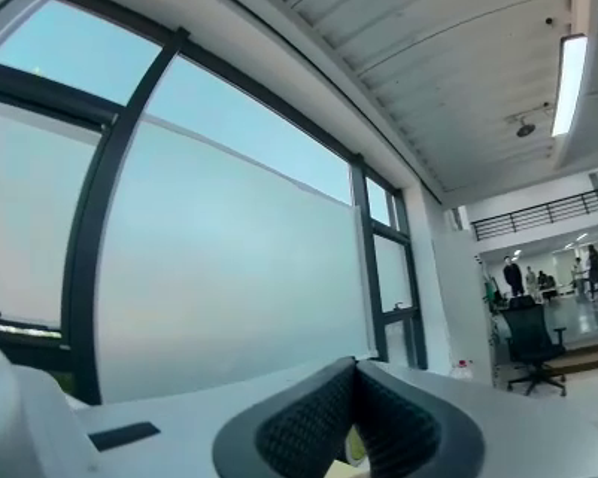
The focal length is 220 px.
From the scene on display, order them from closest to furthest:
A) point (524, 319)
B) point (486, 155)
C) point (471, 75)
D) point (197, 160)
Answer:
point (197, 160) → point (471, 75) → point (524, 319) → point (486, 155)

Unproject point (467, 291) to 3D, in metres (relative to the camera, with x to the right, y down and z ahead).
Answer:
(1.634, 0.520, 1.777)

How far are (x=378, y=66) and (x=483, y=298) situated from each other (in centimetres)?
234.7

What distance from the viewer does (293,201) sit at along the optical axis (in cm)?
143.0

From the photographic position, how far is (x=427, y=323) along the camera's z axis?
2013mm

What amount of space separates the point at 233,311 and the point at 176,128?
0.896 meters

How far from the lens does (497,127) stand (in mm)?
1692

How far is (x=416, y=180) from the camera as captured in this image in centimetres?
244.1

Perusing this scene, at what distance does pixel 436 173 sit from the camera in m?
2.687

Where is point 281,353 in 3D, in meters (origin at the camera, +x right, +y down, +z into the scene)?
(-0.109, 0.578, 1.090)

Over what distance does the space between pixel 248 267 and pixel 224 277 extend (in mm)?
134

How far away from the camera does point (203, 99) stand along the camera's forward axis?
1.162 metres

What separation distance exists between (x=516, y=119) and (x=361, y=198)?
1958 millimetres

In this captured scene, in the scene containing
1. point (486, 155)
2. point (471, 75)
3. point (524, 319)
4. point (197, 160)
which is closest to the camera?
point (197, 160)

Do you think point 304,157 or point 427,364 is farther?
point 427,364

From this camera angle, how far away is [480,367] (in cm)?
148.2

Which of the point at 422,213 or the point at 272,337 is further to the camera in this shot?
the point at 422,213

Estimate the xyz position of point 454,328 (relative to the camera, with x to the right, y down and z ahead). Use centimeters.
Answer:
(150.2, 90.7, 178.7)

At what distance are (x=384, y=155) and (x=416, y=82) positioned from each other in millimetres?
747

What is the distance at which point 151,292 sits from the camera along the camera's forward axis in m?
0.807

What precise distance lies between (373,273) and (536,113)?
8.000 feet

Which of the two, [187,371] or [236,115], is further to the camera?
[236,115]

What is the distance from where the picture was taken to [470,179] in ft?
8.909
